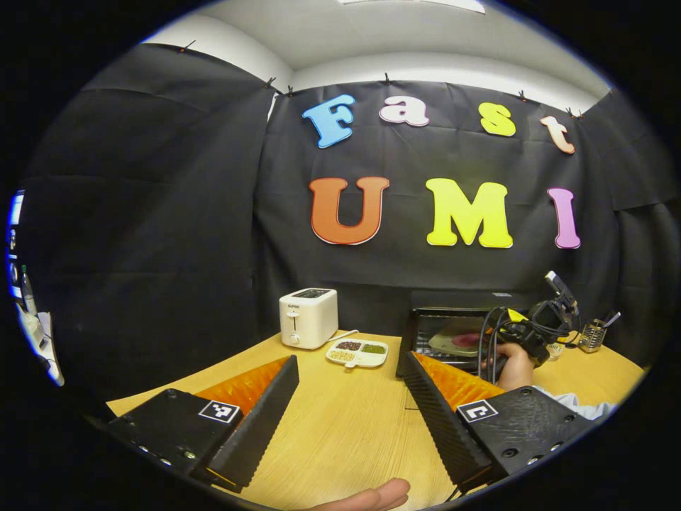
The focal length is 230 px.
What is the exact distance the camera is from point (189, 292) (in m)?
0.64

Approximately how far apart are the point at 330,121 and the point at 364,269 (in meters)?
0.77

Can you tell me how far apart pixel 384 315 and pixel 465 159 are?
75.4 centimetres

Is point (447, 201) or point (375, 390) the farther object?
point (447, 201)

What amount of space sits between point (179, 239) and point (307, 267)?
488 mm

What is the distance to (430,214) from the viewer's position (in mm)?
741

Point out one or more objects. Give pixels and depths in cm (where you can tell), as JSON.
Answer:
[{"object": "plate", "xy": [460, 339], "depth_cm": 46.9}, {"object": "small divided dish", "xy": [357, 352], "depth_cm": 52.1}, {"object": "table", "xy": [342, 426], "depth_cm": 26.5}, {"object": "toaster", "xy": [308, 317], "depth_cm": 54.4}, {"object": "wire holder", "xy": [592, 335]}]

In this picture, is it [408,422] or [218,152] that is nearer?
[408,422]

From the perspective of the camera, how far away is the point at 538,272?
0.60 meters

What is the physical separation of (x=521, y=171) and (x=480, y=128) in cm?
27.6

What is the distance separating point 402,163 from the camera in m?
0.79

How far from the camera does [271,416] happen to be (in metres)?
0.08

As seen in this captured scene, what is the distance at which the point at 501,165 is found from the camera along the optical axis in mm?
675

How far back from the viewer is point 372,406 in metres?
0.32

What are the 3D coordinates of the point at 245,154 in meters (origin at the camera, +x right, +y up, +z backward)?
(-0.399, 0.472, -0.792)

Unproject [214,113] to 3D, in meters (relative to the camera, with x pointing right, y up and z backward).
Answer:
(-0.530, 0.663, -0.644)

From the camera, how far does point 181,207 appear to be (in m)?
0.61

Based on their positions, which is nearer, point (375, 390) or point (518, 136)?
point (375, 390)
